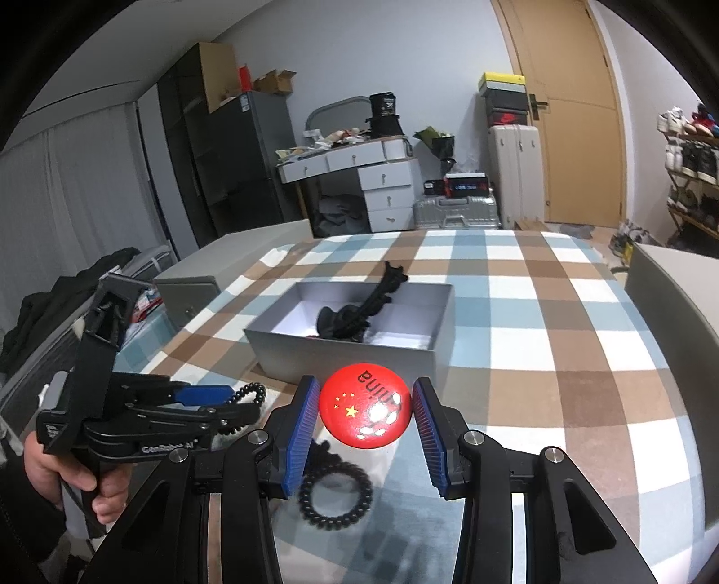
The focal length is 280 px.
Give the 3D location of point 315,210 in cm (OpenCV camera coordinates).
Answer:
(-42.4, -83.1, 213.9)

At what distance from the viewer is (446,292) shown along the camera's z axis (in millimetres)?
251

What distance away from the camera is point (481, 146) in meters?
1.647

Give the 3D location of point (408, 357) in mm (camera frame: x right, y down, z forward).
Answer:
(28, 31, 186)

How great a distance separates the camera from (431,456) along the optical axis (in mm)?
82

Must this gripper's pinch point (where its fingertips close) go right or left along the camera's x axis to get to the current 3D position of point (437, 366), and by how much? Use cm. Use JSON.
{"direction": "right", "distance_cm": 4.7}

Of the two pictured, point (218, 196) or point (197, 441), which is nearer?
point (197, 441)

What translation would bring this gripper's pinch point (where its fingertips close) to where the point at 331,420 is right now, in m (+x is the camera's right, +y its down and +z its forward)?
(-0.017, 0.010, -0.017)

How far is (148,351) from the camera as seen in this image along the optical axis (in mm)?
714

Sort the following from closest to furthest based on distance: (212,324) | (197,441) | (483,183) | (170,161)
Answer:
(197,441)
(212,324)
(483,183)
(170,161)

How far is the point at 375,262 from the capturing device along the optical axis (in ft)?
1.610

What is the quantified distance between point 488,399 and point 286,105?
2.613m

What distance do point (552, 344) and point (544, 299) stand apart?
88mm

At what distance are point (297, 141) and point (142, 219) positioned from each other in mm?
2038

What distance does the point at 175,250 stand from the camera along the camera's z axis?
2676 mm

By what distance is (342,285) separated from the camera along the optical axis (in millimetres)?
292

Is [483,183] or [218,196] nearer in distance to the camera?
[483,183]

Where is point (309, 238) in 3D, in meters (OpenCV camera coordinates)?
(-0.165, -0.212, 0.765)

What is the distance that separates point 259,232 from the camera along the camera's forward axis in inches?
30.14

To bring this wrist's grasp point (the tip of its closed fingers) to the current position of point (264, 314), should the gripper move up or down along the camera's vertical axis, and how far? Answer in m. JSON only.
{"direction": "up", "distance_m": 0.034}

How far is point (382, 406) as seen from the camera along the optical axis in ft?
0.381

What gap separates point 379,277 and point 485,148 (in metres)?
1.875

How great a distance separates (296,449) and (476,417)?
0.160 meters

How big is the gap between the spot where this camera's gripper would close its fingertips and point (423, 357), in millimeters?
63

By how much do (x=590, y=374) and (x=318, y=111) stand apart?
2384 mm

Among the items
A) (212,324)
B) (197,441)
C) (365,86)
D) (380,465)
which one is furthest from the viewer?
(365,86)

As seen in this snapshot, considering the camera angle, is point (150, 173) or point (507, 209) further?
point (150, 173)
